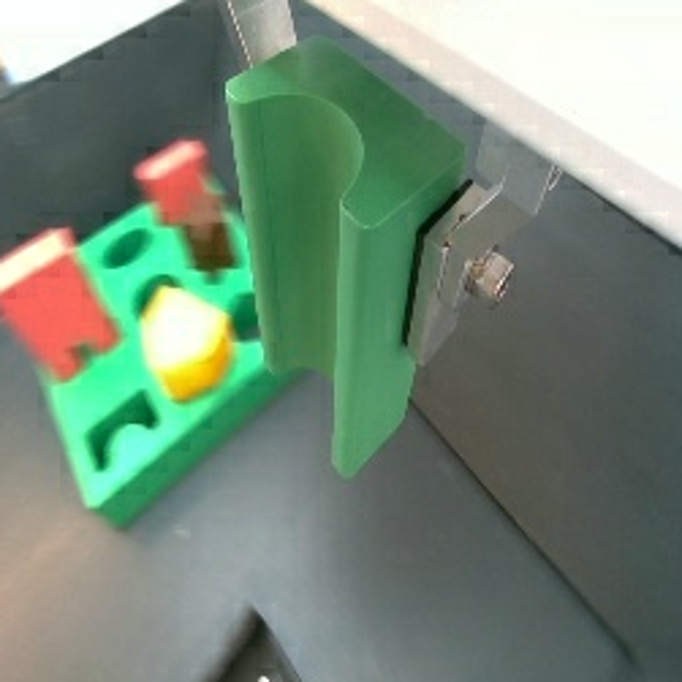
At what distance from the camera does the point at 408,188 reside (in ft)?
0.345

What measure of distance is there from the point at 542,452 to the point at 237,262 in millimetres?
328

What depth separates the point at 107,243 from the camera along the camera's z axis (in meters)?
0.472

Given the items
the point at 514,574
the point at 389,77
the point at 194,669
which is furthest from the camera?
the point at 389,77

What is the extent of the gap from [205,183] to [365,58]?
206 mm

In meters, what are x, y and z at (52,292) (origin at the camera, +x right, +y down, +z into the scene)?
(-0.239, -0.030, 0.344)

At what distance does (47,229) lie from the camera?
19.59 inches

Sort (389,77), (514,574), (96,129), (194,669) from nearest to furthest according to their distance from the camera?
(194,669) → (514,574) → (389,77) → (96,129)

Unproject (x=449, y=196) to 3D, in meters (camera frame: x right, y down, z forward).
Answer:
(0.029, -0.029, 0.113)

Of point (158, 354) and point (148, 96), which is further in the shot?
point (148, 96)

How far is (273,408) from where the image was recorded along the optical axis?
44.1cm

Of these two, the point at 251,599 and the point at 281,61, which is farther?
the point at 251,599

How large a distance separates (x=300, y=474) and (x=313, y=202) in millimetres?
306

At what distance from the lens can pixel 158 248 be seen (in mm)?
468

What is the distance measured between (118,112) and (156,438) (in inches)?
12.46

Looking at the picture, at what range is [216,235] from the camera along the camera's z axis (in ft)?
1.388

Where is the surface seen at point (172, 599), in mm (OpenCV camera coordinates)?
(-147, 169, 364)

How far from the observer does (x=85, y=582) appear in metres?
0.369

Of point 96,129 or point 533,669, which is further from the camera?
point 96,129

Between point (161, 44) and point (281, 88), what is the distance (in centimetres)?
48.2

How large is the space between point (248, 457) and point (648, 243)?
367mm

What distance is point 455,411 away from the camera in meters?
0.412

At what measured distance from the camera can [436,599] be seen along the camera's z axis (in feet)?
1.201
